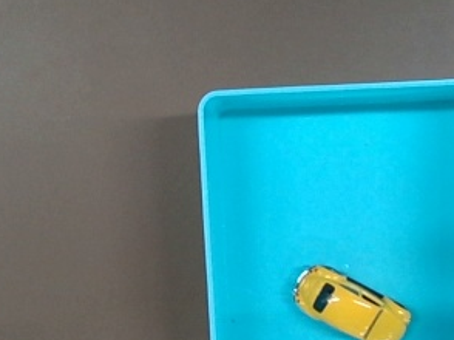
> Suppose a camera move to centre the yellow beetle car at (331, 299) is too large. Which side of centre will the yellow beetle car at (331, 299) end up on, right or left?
left
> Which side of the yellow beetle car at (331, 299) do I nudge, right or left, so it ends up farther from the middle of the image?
left
